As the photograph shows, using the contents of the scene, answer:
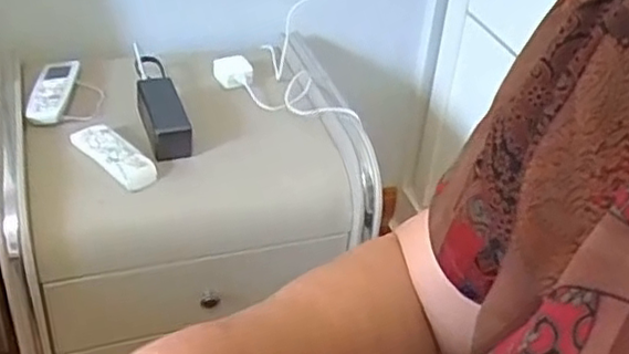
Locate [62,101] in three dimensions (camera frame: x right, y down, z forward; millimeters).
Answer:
(-352, -106, 1033)

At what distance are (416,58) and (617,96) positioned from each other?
1.12 meters

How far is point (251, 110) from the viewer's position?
1126 millimetres

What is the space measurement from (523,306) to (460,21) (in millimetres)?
995

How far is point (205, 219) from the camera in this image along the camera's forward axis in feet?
3.14

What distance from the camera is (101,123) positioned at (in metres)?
1.01

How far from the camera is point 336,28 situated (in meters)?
1.19

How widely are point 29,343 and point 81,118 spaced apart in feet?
1.00

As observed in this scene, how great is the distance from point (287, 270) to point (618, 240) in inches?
30.77

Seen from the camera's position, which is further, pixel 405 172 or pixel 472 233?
pixel 405 172

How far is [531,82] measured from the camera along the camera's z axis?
11.77 inches

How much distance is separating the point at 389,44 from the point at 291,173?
0.42 meters

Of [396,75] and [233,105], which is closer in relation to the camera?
[233,105]

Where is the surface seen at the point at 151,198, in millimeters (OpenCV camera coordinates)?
(-207, 27, 941)

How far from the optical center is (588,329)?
0.852ft

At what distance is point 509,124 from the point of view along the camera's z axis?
30.7cm

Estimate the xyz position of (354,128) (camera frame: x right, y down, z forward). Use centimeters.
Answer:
(5.6, -6.8, 102.0)

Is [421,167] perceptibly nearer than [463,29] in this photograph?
No

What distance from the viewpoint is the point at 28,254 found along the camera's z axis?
883mm

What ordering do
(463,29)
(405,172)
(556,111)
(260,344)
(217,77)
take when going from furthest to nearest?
(405,172) > (463,29) > (217,77) > (260,344) > (556,111)

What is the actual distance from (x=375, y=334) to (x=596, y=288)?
0.14 meters

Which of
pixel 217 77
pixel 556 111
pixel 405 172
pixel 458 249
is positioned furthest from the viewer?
pixel 405 172

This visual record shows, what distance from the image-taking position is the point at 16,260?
0.88 metres
